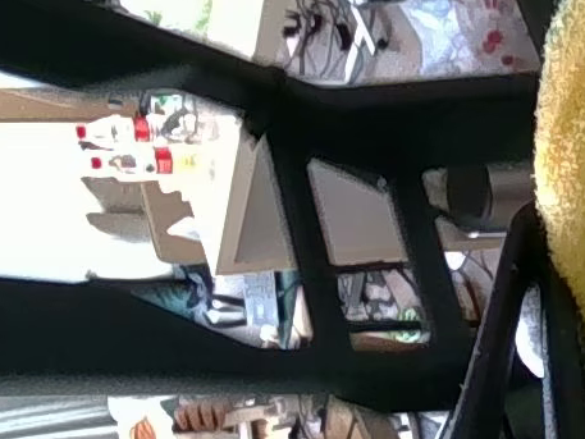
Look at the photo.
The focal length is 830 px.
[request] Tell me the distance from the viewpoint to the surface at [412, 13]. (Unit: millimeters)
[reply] About 2553 millimeters.
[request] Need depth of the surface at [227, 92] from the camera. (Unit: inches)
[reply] About 8.2 inches.
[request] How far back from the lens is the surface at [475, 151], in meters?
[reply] About 0.251 meters.
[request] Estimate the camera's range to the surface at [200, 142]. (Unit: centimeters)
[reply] About 184.0 centimeters.
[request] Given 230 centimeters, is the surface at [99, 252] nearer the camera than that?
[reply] No.
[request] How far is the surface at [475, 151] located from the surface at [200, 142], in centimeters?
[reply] About 161.3 centimeters.
